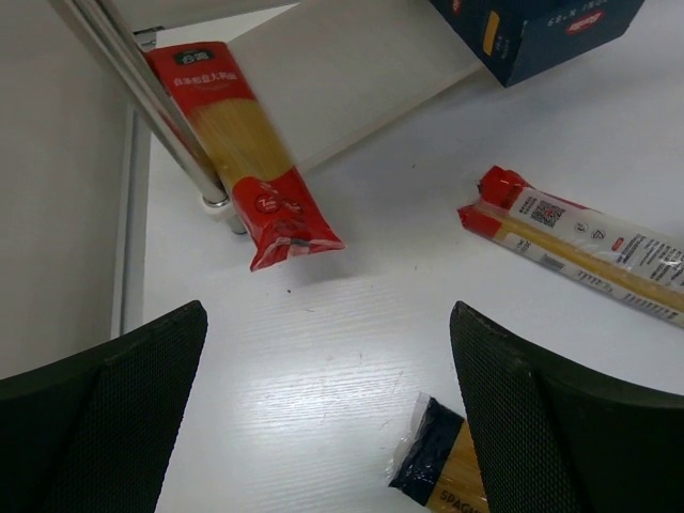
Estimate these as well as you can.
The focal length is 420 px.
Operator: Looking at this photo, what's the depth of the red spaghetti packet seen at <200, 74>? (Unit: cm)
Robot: around 40.5 centimeters
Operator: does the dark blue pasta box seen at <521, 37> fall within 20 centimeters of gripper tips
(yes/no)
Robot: no
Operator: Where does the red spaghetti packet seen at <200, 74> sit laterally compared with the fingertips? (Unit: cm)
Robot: left 13.4 centimeters
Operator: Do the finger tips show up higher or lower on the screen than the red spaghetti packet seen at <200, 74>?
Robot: lower
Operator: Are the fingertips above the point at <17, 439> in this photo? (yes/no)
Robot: yes
